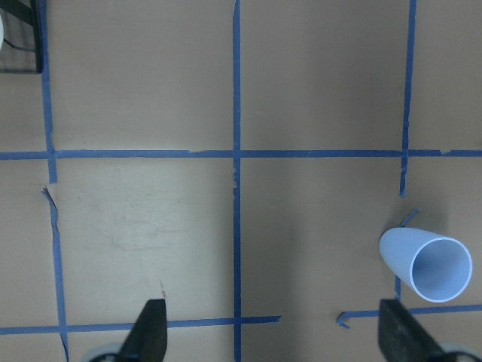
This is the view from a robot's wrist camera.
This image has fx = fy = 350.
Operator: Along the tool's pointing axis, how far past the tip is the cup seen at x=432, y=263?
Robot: 11.6 inches
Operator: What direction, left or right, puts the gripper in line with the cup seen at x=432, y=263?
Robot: right
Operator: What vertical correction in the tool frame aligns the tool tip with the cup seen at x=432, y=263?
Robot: down 3.2 inches
